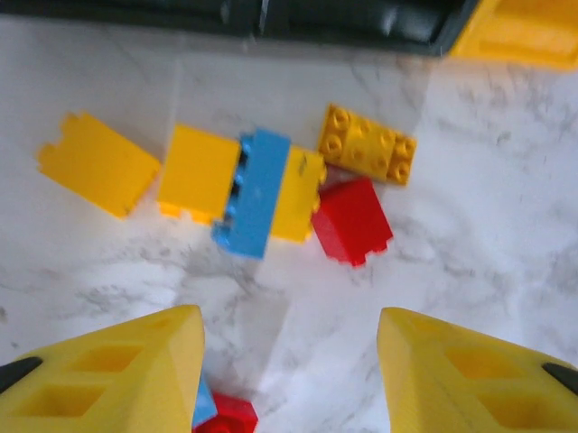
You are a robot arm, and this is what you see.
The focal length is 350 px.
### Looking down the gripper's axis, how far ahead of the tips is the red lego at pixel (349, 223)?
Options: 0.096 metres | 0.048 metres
0.096 metres

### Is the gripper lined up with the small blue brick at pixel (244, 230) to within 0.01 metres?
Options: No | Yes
No

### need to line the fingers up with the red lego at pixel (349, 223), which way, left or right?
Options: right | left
right

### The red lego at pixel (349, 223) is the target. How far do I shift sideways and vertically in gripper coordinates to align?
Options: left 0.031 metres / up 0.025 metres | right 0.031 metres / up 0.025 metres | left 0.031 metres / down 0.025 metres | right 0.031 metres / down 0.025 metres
right 0.031 metres / down 0.025 metres

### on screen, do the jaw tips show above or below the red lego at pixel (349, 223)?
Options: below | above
below

